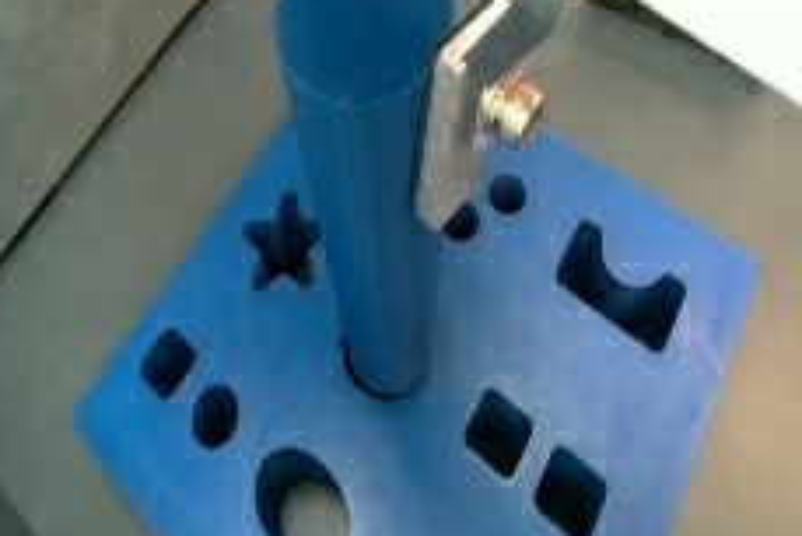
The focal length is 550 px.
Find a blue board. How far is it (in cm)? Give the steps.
Pixel: (597, 429)
Edge pixels: (144, 314), (677, 498)
Span in pixels = sqrt((677 - 144)**2 + (498 - 314)**2) = 564 px
Physical span ~ 24.2 cm
Depth = focal length * physical span / span in pixels = 550 * 24.2 / 564 = 23.6 cm
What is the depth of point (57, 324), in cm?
33.6
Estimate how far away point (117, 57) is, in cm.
39.5
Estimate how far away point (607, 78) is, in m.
0.355
